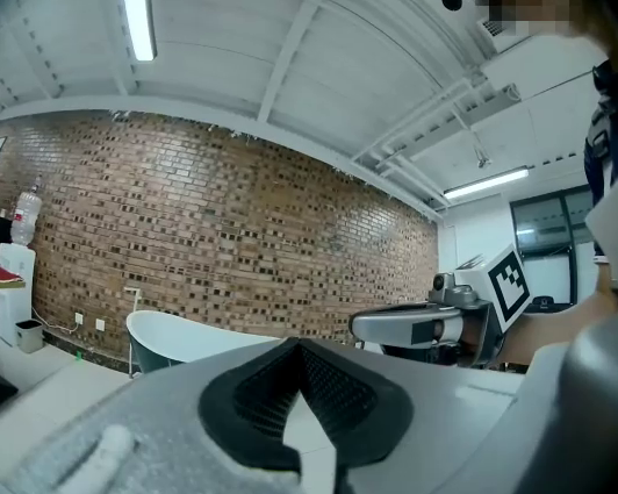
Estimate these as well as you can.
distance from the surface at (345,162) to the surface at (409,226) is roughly 1.4 m
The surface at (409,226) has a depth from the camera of 2.6 m.
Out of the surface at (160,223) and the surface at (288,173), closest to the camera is the surface at (160,223).
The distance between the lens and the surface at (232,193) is 1.5 m.
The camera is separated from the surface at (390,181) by 2.4 m.
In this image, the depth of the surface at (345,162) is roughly 2.1 m.
